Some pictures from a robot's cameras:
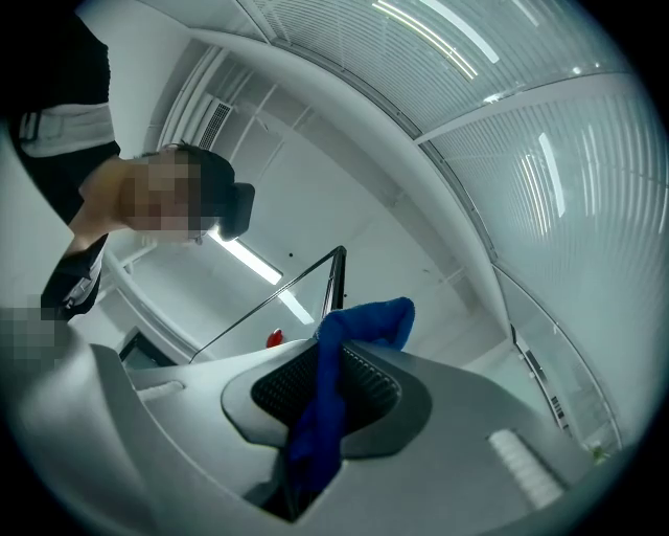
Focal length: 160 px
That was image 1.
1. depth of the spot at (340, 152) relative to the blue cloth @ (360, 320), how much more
Around 4.6 feet.
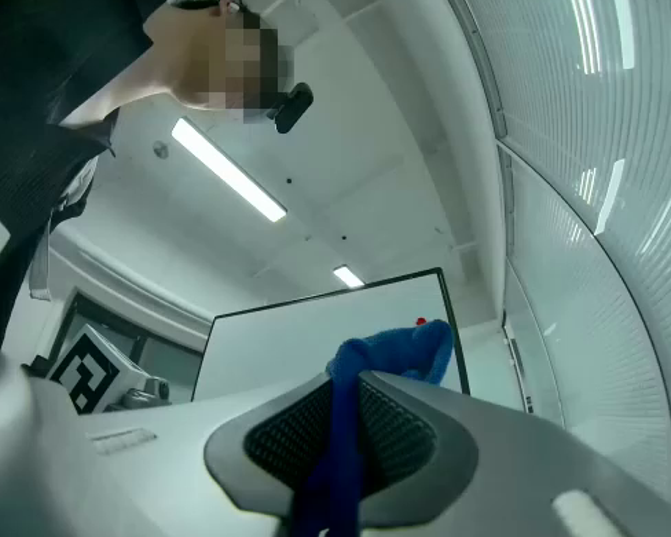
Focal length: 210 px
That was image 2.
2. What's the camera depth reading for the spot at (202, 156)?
Around 4.2 feet.
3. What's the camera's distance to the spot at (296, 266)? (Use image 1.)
Around 7.3 feet.
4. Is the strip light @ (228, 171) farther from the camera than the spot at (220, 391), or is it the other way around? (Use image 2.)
The strip light @ (228, 171).
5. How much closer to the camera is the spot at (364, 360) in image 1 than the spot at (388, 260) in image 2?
9.5 feet.
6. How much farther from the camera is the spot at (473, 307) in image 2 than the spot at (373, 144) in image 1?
5.3 feet.
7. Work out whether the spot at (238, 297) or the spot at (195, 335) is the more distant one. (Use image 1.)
The spot at (238, 297).
